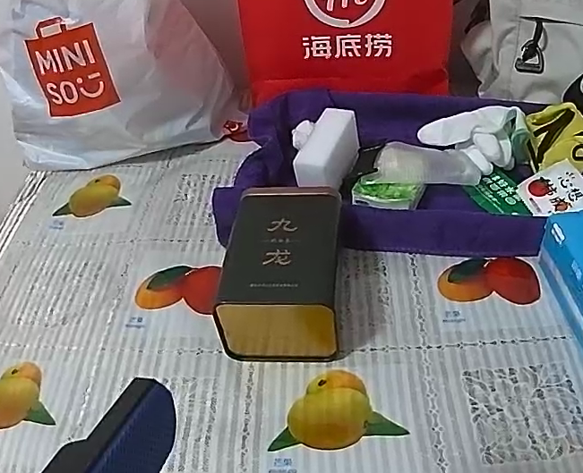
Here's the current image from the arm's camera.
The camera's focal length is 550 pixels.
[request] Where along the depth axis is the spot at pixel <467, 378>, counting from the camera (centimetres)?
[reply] Around 35.4 centimetres.
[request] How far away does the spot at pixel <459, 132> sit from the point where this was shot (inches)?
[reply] Close to 20.2 inches.
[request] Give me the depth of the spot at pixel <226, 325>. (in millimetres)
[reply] Approximately 364 millimetres.
